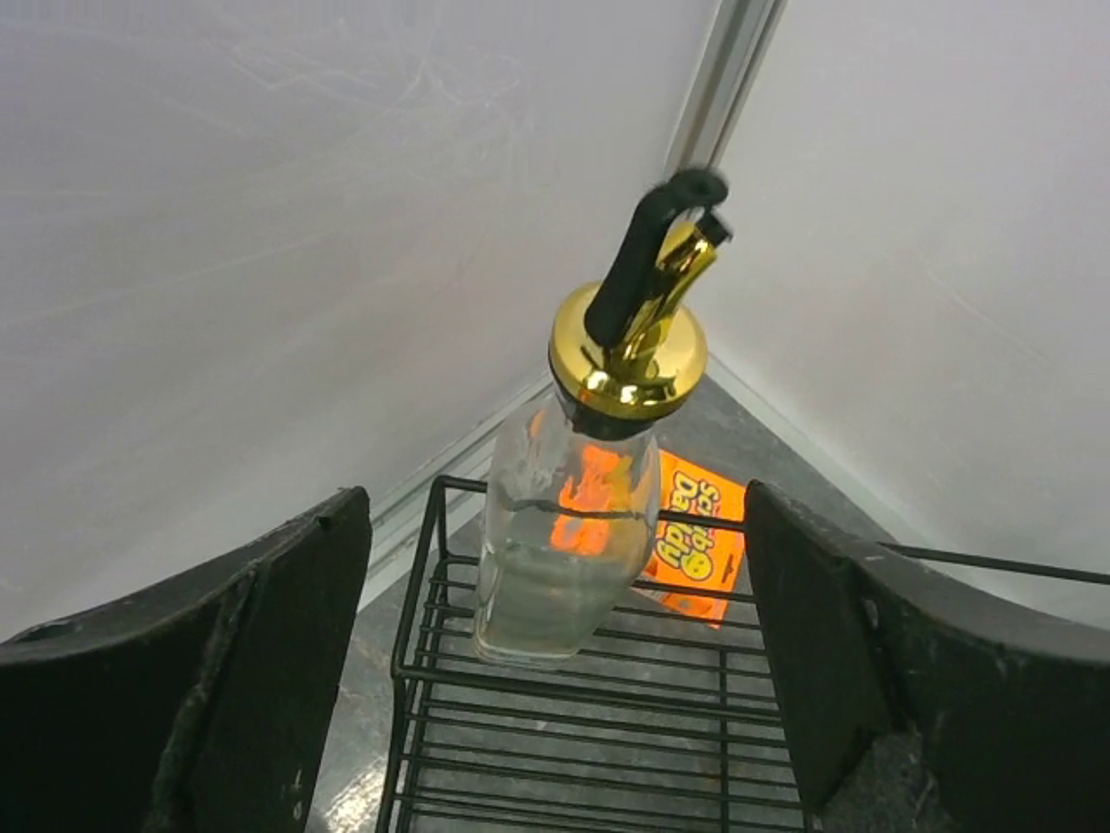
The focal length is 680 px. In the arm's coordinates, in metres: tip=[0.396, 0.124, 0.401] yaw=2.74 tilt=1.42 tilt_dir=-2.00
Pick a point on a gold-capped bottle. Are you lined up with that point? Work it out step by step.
Gold-capped bottle: pixel (573, 502)
Where the gripper would land if it went straight down: (474, 731)
Offset right in the picture ≈ 0.013 m
Offset up in the picture ≈ 0.025 m
Picture right, in the arm's axes = (cos(yaw), sin(yaw)) = (cos(2.74), sin(2.74)) = (-0.920, 0.391)
Picture up, in the arm's axes = (-sin(yaw), cos(yaw)) = (-0.391, -0.920)
Move = offset right × picture right + offset up × picture up = 0.013 × (-0.920, 0.391) + 0.025 × (-0.391, -0.920) = (-0.022, -0.018) m
Target = tip + move = (0.396, 0.124) + (-0.022, -0.018) = (0.374, 0.106) m
Length of the move = √((-0.022)² + (-0.018)²) = 0.028 m
Lined up (within 0.02 m)? 0.028 ≥ 0.02, so no
